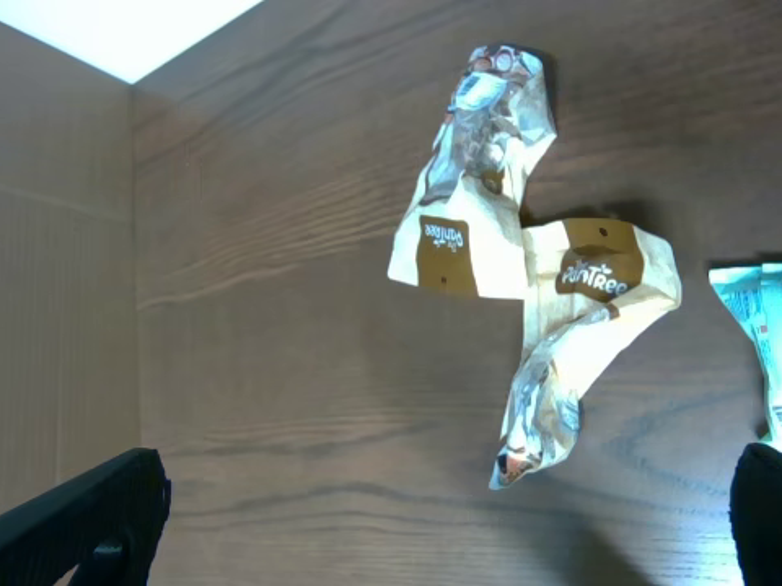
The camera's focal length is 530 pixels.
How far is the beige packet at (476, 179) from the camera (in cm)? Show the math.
Real size ≈ 21.6 cm
Endpoints: (453, 291), (505, 46)
Size in pixels = √((505 − 453)² + (291 − 46)²) = 250 px
Distance from the camera = focal length × real size ÷ size in pixels = 530 × 21.6 ÷ 250 = 45.8 cm
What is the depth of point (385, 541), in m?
0.49
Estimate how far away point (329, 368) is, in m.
0.54
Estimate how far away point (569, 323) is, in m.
0.38
